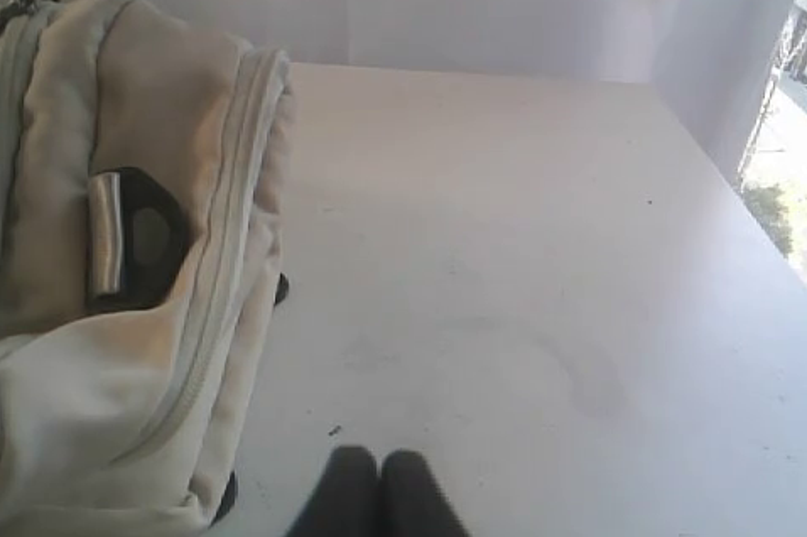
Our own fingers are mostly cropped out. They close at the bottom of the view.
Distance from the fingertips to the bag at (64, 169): 17.9 cm.
